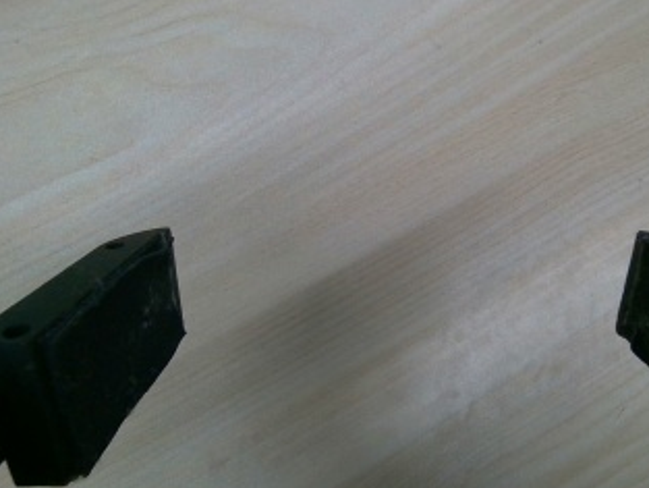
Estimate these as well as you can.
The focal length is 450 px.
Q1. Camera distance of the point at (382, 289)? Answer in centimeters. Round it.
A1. 14 centimeters

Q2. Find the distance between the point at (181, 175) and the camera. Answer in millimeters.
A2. 139 millimeters

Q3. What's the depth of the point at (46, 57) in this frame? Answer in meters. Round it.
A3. 0.14 meters

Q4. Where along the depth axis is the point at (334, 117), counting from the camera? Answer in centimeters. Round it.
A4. 14 centimeters

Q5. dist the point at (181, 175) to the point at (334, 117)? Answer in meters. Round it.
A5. 0.05 meters

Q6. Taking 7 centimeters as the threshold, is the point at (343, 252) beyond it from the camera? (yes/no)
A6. Yes

